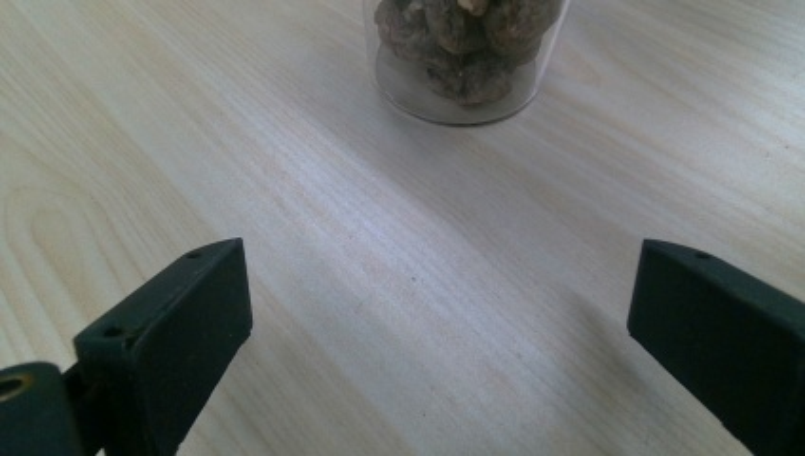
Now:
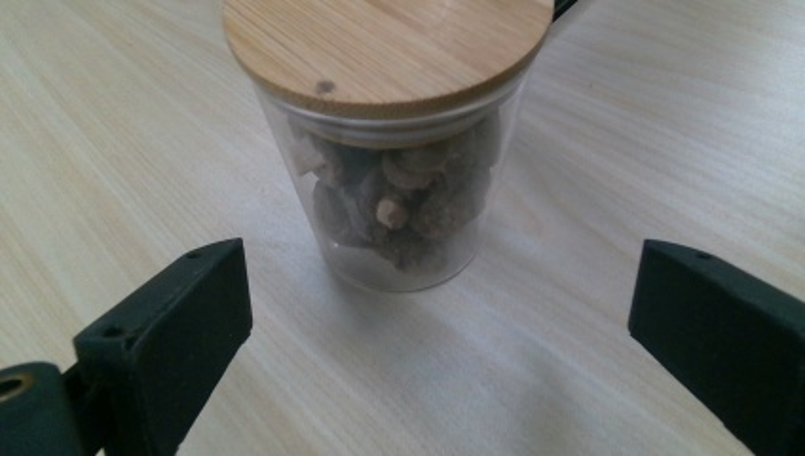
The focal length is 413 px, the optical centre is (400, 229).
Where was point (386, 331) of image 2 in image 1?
[444, 160]
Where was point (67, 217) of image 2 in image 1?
[114, 55]
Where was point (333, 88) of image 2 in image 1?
out of view
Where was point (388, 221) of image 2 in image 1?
[469, 3]
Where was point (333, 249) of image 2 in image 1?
[396, 68]
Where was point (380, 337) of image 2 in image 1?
[438, 164]
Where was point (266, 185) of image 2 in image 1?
[317, 34]
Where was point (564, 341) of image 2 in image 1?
[626, 175]
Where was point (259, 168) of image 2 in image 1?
[309, 19]
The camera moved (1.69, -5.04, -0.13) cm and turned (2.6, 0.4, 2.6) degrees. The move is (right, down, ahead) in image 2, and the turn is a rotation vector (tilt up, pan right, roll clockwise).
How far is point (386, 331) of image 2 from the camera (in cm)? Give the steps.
Match in image 1: (444, 160)
Lens distortion: small
Without the rotation = (444, 160) rotated by (-2.6, -0.4, -2.6) degrees = (438, 177)
Shift in y = 177 - 331 = -154 px
Pixels from centre = 177 - 229 = -52 px
Depth = (focal length · move down - pixels from centre · move ahead) / shift = (413 · (-5.04) - (-52) · (-0.13)) / (-154) = (-2081.52 - 6.76) / (-154) = -2088.28 / (-154) = 13.6 cm
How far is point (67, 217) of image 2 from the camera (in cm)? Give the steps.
Match in image 1: (114, 55)
Lens distortion: small
Without the rotation = (114, 55) rotated by (-2.6, -0.4, -2.6) degrees = (108, 89)
Shift in y = 89 - 217 = -128 px
Pixels from centre = 89 - 229 = -140 px
Depth = (focal length · move down - pixels from centre · move ahead) / shift = (413 · (-5.04) - (-140) · (-0.13)) / (-128) = (-2081.52 - 18.2) / (-128) = -2099.72 / (-128) = 16.4 cm
